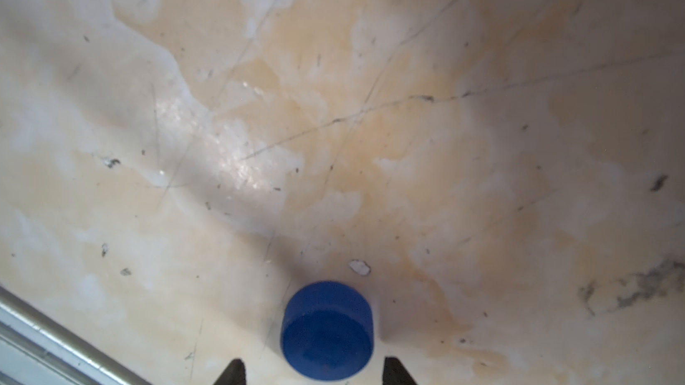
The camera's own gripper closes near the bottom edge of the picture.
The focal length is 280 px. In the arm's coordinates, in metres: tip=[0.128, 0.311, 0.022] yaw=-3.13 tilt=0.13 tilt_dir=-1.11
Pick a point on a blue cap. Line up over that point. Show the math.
Blue cap: at (328, 332)
Where the gripper would land: (316, 379)
Error right in the image: about 0.003 m
Error up in the image: about 0.018 m
Image right, in the arm's axes = (cos(yaw), sin(yaw)) = (cos(-3.13), sin(-3.13)) = (-1.000, -0.012)
Image up, in the arm's axes = (-sin(yaw), cos(yaw)) = (0.012, -1.000)
Move = error right * image right + error up * image up = 0.003 * (-1.000, -0.012) + 0.018 * (0.012, -1.000) = (-0.003, -0.018) m
Target = tip + move = (0.128, 0.311) + (-0.003, -0.018) = (0.125, 0.293) m
Length of the move = sqrt((-0.003)^2 + (-0.018)^2) = 0.018 m
Lined up before the move (within 0.02 m)? 0.018 < 0.02, so yes
